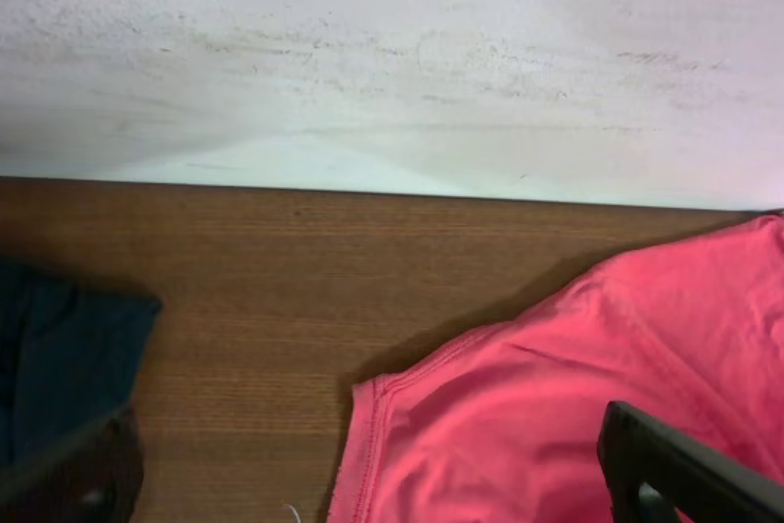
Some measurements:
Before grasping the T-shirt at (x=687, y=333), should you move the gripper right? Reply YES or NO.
YES
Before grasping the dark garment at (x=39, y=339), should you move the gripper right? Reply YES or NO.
NO
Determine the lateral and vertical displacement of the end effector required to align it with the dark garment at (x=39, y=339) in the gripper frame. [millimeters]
left by 156, down by 56
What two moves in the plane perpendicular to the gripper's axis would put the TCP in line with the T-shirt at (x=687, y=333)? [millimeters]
right by 211, down by 110
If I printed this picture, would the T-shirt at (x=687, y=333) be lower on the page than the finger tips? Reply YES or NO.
NO
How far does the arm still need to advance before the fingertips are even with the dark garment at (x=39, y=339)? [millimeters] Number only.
109
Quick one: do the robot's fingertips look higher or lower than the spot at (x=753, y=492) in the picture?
higher
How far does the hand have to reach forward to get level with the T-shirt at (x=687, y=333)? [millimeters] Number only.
192
